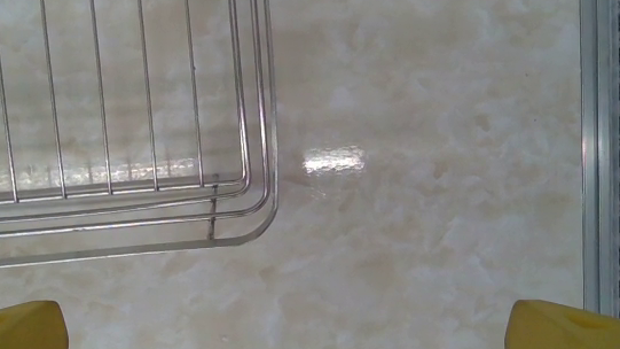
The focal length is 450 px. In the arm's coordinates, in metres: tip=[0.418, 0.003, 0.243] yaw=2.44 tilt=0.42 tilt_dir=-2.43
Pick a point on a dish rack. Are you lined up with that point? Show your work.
Dish rack: at (96, 99)
Spot straight below the gripper: (262, 191)
Error right in the image ~ -0.114 m
Error up in the image ~ 0.066 m
Image right, in the arm's axes = (cos(yaw), sin(yaw)) = (cos(2.44), sin(2.44)) = (-0.764, 0.645)
Image up, in the arm's axes = (-sin(yaw), cos(yaw)) = (-0.645, -0.764)
Move = error right * image right + error up * image up = -0.114 * (-0.764, 0.645) + 0.066 * (-0.645, -0.764) = (0.045, -0.124) m
New position = tip + move = (0.418, 0.003) + (0.045, -0.124) = (0.463, -0.121) m
Distance to move = sqrt(0.045**2 + (-0.124)**2) = 0.132 m
Lined up (within 0.02 m)? 0.132 >= 0.02, so no
